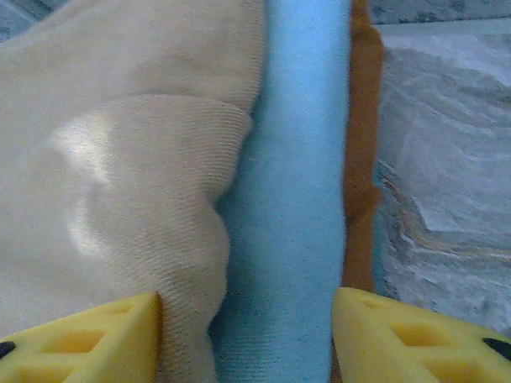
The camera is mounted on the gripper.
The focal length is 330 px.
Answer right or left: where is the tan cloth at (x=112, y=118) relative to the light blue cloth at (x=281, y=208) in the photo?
left

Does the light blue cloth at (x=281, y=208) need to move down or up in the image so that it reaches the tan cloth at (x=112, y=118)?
up

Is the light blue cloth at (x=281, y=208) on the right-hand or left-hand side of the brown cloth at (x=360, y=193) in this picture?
left

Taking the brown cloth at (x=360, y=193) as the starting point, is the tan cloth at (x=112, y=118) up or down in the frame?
up

